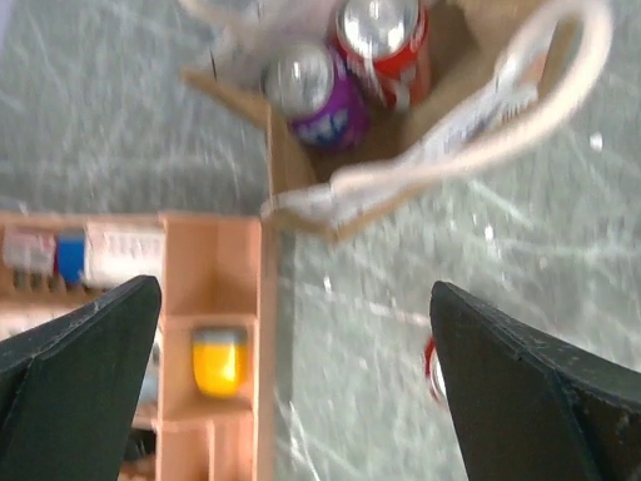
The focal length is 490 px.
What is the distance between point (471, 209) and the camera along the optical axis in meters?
0.408

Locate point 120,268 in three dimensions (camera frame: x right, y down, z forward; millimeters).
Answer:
(-185, 26, 445)

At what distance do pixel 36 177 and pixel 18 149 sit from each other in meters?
0.044

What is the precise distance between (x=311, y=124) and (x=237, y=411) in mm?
240

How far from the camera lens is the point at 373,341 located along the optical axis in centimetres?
42.4

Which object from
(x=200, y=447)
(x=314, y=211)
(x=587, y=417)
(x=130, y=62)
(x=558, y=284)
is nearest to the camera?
(x=587, y=417)

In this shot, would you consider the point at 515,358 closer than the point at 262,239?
Yes

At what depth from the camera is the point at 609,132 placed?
38.4 centimetres

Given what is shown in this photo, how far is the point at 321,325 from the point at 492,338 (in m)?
0.337

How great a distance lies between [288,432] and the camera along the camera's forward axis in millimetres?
441

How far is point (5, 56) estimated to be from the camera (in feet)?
1.789

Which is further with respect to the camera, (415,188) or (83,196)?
(83,196)

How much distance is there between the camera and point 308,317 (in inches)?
17.33

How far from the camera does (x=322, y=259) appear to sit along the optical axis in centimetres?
43.9

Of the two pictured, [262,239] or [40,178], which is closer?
[262,239]

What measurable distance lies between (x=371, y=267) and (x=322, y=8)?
0.691ft

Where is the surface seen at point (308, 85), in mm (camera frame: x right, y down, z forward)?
(-8, -104, 327)

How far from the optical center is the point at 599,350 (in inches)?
14.98

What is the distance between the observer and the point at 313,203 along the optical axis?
300mm

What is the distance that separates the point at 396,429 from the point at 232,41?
327 mm

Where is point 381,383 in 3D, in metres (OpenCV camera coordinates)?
(0.051, 0.121, 0.422)

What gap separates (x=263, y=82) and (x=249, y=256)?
173mm

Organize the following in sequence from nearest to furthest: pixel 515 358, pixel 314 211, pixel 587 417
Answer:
pixel 587 417, pixel 515 358, pixel 314 211
